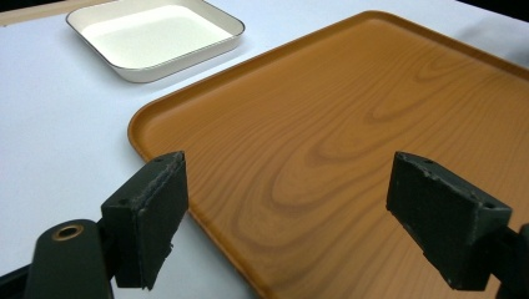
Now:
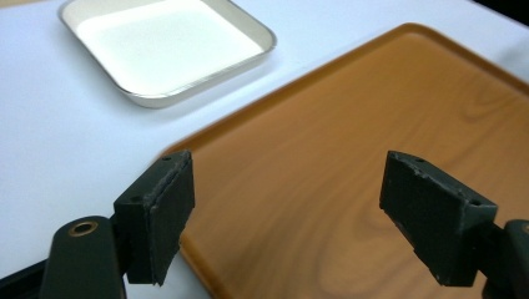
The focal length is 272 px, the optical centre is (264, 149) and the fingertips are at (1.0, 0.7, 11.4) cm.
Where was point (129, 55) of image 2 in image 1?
[122, 46]
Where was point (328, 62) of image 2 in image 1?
[290, 42]
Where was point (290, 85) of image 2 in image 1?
[254, 58]
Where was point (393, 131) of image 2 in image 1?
[347, 91]
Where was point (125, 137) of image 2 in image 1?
[117, 104]
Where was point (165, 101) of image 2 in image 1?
[150, 75]
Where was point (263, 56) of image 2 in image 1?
[233, 39]
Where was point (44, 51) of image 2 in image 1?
[54, 48]
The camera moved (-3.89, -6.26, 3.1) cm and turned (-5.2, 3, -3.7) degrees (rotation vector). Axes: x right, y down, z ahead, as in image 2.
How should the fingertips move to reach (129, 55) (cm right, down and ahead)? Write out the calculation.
Match in image 1: (122, 46)
Lens distortion: small
Without the rotation = (122, 46) rotated by (5.2, -3, 3.7) degrees = (105, 3)
Shift in y = 3 − 55 = -52 px
Pixels from centre = 3 − 149 = -146 px
Depth = (focal length × move down − pixels from centre × move ahead) ÷ shift = (272 × (-6.26) − (-146) × 3.1) ÷ (-52) = (-1702.72 − (-452.6)) ÷ (-52) = -1250.12 ÷ (-52) = 24.0 cm
Right of the camera ≈ -12.1 cm
Down from the camera ≈ -8.4 cm
From the fingertips = (right, down, depth) − fingertips = (-12.1, -8.4, 24.0) − (1.0, 0.7, 11.4) = (-13.1, -9.1, 12.6) cm
Between the fingers? no
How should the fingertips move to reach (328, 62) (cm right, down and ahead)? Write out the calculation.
Match in image 1: (290, 42)
Lens distortion: small
Without the rotation = (290, 42) rotated by (5.2, -3, 3.7) degrees = (284, 14)
Shift in y = 14 − 62 = -48 px
Pixels from centre = 14 − 149 = -135 px
Depth = (focal length × move down − pixels from centre × move ahead) ÷ shift = (272 × (-6.26) − (-135) × 3.1) ÷ (-48) = (-1702.72 − (-418.5)) ÷ (-48) = -1284.22 ÷ (-48) = 26.8 cm
Right of the camera = (x − centre x) × depth ÷ focal length = (328 − 264) × 26.8 ÷ 272 = 6.3 cm
Down from the camera = (y − centre y) × depth ÷ focal length = (62 − 149) × 26.8 ÷ 272 = -8.6 cm
From the fingertips = (right, down, depth) − fingertips = (6.3, -8.6, 26.8) − (1.0, 0.7, 11.4) = (5.3, -9.3, 15.4) cm
Between the fingers? no
